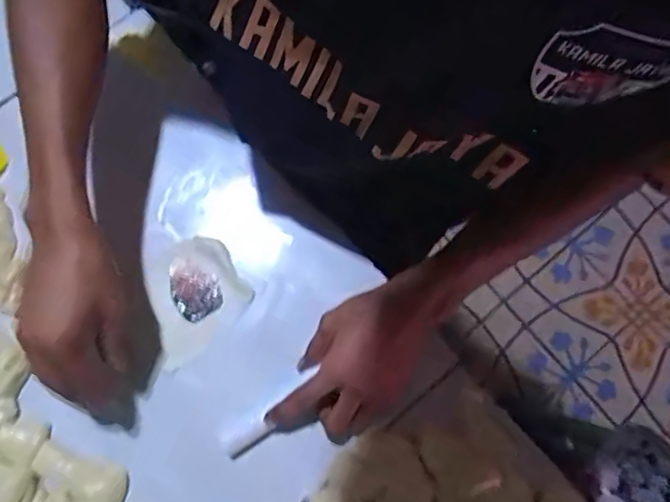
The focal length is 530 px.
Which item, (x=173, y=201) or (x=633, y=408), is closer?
(x=173, y=201)

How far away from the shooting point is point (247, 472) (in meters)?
0.473

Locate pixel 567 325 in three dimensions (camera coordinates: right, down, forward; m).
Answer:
(0.613, 0.199, 1.473)

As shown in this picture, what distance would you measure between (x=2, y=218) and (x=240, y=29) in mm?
313

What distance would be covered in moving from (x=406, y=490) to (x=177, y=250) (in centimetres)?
30.0

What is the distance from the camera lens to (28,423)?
458 mm

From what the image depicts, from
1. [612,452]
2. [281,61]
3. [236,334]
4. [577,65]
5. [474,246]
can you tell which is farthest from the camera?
[612,452]

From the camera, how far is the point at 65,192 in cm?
37.6

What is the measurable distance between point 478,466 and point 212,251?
1.012 feet

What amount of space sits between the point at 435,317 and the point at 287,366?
0.482 ft

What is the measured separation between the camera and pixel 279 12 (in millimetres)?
352

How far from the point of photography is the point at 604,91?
10.73 inches

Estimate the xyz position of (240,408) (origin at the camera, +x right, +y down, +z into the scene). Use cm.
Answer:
(-8.6, 14.4, 48.3)

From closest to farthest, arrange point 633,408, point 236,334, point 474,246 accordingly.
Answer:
point 474,246
point 236,334
point 633,408

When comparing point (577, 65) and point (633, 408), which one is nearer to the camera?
point (577, 65)

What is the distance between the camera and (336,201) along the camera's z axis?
536mm

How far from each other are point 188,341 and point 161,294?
0.051 meters

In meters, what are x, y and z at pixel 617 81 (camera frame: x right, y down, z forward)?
(0.131, -0.079, 0.261)

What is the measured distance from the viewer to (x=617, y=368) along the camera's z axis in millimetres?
1437

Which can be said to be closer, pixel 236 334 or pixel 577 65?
pixel 577 65

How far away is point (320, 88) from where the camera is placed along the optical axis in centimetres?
36.7

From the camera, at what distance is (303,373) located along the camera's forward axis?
0.487m

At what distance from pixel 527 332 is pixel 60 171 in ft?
4.322
